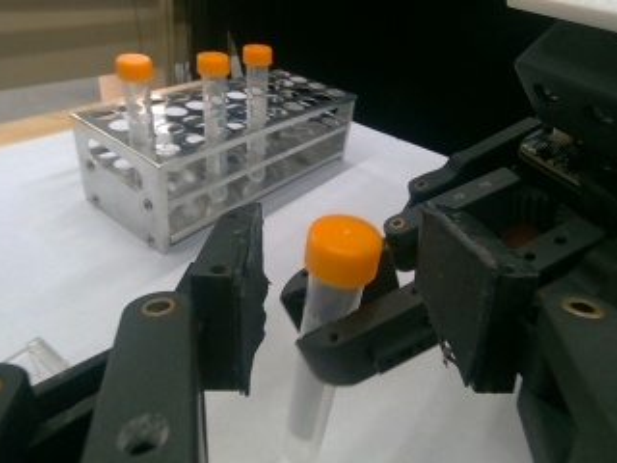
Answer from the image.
The orange cap near (346, 244) — how wide is it in reality?
Answer: The orange cap near (346, 244) is roughly 20 mm across.
Estimate the camera's range to the orange cap near (346, 244).
Answer: The orange cap near (346, 244) lies at roughly 113 mm from the camera.
